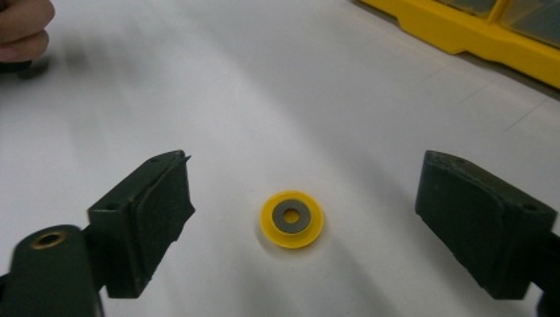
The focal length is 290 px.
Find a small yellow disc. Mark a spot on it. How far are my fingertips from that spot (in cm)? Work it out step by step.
Where the fingertips would meet: at (302, 175), depth ≈ 11.2 cm
Small yellow disc: at (291, 214), depth ≈ 13.9 cm
Ahead = object depth - fingertip depth = 13.9 - 11.2 = 2.7 cm
Right of the fingertips ≈ -0.3 cm
Down from the fingertips ≈ 2.1 cm
Distance = √(ahead² + right² + down²) = √(2.7² + (-0.3)² + 2.1²) = 3.4 cm
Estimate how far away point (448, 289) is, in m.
0.118
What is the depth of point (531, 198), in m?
0.068
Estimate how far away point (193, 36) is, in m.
0.254
